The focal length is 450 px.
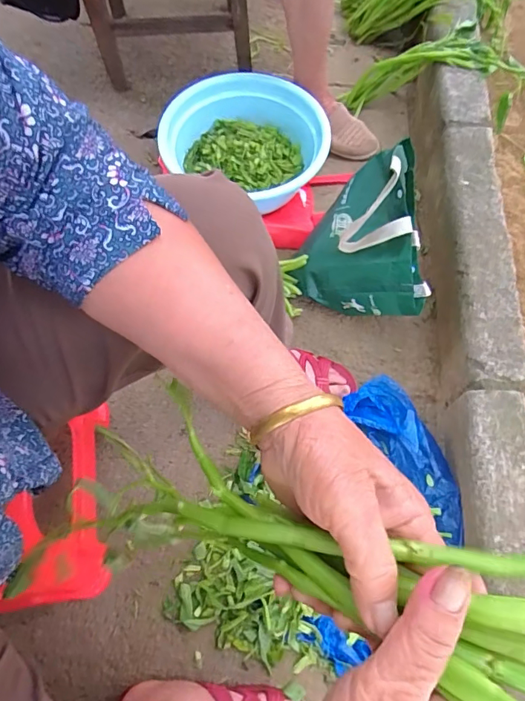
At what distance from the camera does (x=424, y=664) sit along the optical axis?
7.10 inches

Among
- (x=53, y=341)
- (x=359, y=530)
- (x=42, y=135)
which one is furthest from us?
(x=53, y=341)

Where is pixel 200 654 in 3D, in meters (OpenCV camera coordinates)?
(-0.085, 0.416, 0.617)

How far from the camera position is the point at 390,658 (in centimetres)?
18.5

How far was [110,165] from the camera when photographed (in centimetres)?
26.8

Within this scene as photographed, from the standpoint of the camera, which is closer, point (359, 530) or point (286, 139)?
point (359, 530)

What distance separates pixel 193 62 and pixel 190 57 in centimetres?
1.2

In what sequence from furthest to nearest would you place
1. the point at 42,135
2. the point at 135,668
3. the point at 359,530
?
the point at 135,668 → the point at 42,135 → the point at 359,530

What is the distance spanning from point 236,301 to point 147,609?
56.3 centimetres

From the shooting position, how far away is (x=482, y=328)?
2.224 ft

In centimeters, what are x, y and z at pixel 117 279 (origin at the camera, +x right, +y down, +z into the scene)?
(-8.4, -4.1, 26.1)

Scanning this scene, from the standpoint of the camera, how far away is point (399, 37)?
1076 mm

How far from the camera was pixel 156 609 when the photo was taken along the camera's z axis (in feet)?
2.095

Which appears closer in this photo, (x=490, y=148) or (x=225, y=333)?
(x=225, y=333)

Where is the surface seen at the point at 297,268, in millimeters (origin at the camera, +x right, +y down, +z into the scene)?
(60, -142, 781)

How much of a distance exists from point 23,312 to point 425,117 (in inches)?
36.09

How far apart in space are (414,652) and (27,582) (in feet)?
1.157

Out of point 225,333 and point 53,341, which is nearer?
point 225,333

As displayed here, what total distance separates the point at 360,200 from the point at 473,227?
0.641 ft

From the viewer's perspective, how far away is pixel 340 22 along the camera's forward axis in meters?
1.130

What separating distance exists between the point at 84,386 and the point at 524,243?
86.2cm

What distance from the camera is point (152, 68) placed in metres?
1.058

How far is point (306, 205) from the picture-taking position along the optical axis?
0.904m
